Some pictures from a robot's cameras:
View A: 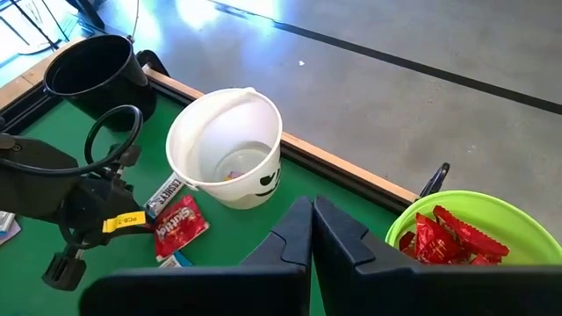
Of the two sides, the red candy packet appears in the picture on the left.
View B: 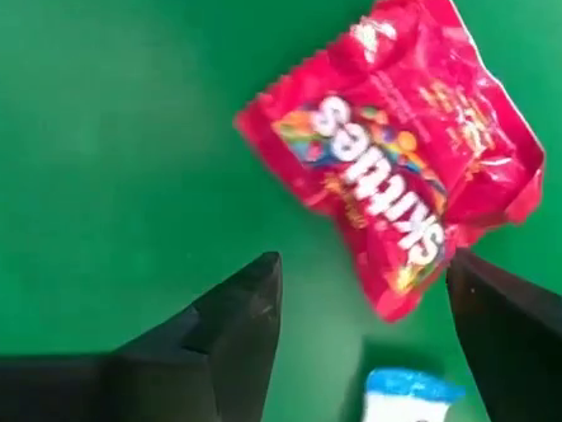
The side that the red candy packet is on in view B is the right.
